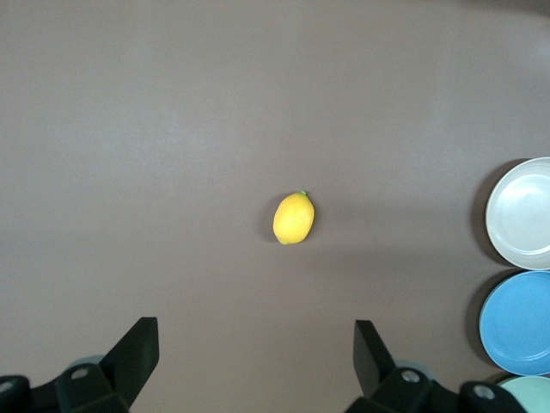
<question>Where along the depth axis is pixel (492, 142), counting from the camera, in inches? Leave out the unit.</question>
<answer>23.0</answer>
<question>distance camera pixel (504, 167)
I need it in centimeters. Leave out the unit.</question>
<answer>58.9</answer>
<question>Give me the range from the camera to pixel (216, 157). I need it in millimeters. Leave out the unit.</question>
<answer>577</answer>
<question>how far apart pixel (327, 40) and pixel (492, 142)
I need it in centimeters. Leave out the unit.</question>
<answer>34.1</answer>
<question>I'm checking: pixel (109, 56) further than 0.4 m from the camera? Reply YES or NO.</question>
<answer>YES</answer>
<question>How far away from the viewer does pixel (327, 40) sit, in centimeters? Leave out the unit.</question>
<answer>56.0</answer>
